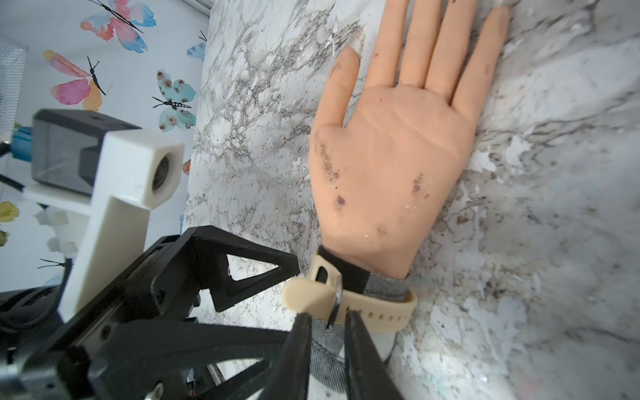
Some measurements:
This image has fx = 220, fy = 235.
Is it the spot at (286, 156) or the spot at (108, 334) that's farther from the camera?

the spot at (286, 156)

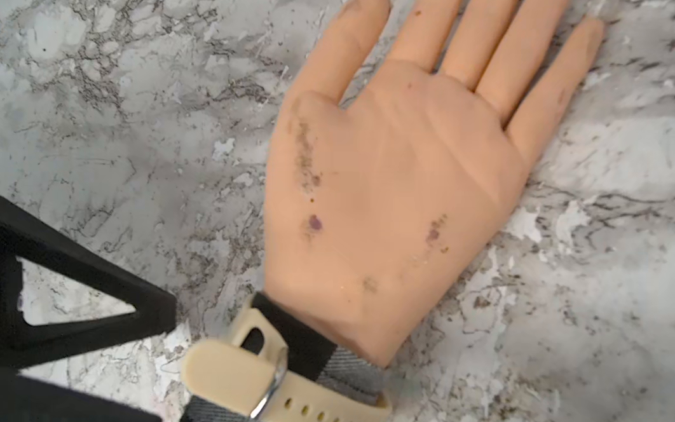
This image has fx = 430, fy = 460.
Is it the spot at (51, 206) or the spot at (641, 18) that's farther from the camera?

the spot at (51, 206)

